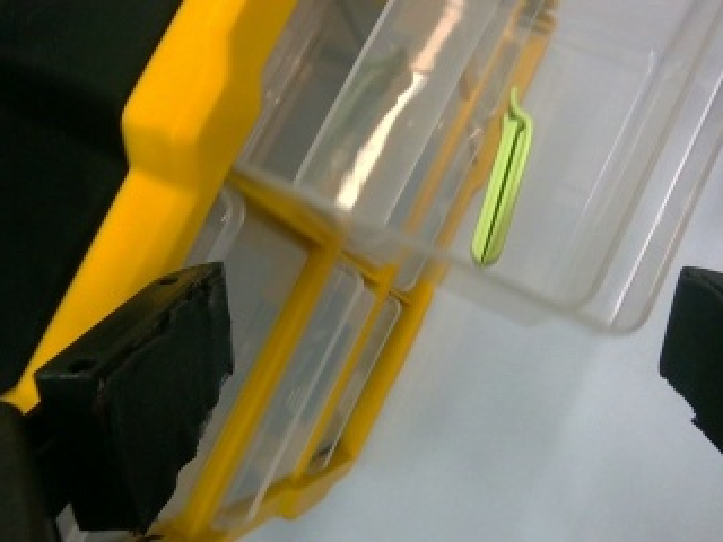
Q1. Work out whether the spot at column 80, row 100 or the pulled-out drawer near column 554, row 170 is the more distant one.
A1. Looks like the pulled-out drawer near column 554, row 170.

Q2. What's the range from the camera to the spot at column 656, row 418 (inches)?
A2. 13.2 inches or so.

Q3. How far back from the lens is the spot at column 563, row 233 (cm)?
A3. Approximately 37.4 centimetres.

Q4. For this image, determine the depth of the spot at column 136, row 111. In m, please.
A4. Depth: 0.097 metres.

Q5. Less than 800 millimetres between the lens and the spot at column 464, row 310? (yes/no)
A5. Yes

